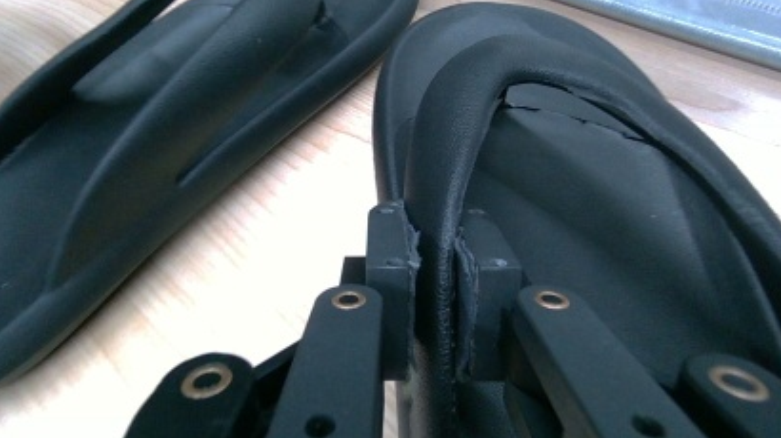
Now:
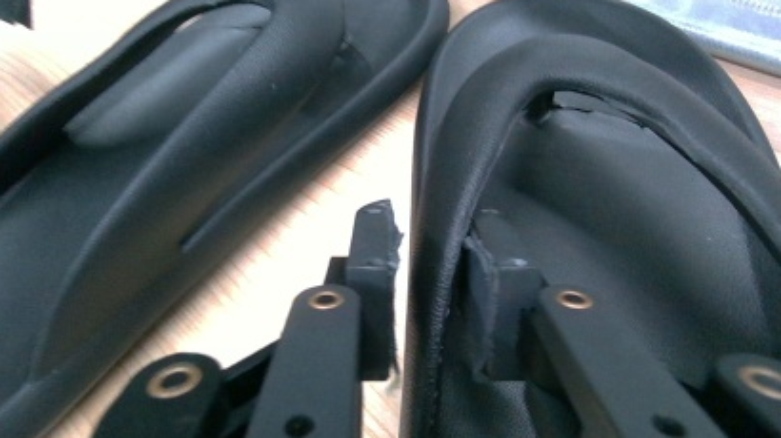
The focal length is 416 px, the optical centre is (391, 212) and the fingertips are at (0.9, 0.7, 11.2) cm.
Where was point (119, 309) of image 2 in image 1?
[123, 234]
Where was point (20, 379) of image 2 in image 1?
[36, 291]
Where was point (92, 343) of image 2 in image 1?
[99, 263]
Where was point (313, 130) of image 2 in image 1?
[295, 87]
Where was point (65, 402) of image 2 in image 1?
[74, 317]
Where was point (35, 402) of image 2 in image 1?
[49, 313]
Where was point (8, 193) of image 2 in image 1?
[21, 144]
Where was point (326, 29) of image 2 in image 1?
out of view
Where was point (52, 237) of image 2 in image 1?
[61, 180]
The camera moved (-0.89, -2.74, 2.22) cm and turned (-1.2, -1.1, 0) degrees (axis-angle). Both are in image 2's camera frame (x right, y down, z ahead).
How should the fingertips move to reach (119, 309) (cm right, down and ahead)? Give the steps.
Match in image 1: (123, 234)
Lens distortion: small
Corrected for the turn = (123, 234) rotated by (1.2, 1.1, 0) degrees = (134, 225)
Parallax in y = 225 - 309 = -84 px
Pixels from centre = 225 - 212 = 13 px
Depth = (focal length · move down - pixels from centre · move ahead) / parallax = (416 · (-2.74) - 13 · 2.22) / (-84) = (-1139.84 - 28.86) / (-84) = -1168.7 / (-84) = 13.9 cm
Right of the camera = (x - centre x) · depth / focal length = (119 - 391) · 13.9 / 416 = -9.1 cm
Down from the camera = (y - centre y) · depth / focal length = (309 - 212) · 13.9 / 416 = 3.2 cm
Offset = (right, down, depth) - fingertips = (-9.1, 3.2, 13.9) - (0.9, 0.7, 11.2) = (-10.0, 2.5, 2.7) cm
Would closing now pinch that exact spot? no
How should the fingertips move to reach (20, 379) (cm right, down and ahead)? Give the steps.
Match in image 1: (36, 291)
Lens distortion: small
Corrected for the turn = (36, 291) rotated by (1.2, 1.1, 0) degrees = (51, 281)
Parallax in y = 281 - 379 = -98 px
Pixels from centre = 281 - 212 = 69 px
Depth = (focal length · move down - pixels from centre · move ahead) / parallax = (416 · (-2.74) - 69 · 2.22) / (-98) = (-1139.84 - 153.18) / (-98) = -1293.02 / (-98) = 13.2 cm
Right of the camera ≈ -11.9 cm
Down from the camera ≈ 5.4 cm
Offset = (right, down, depth) - fingertips = (-11.9, 5.4, 13.2) - (0.9, 0.7, 11.2) = (-12.8, 4.7, 2.0) cm
Would closing now pinch that exact spot? no
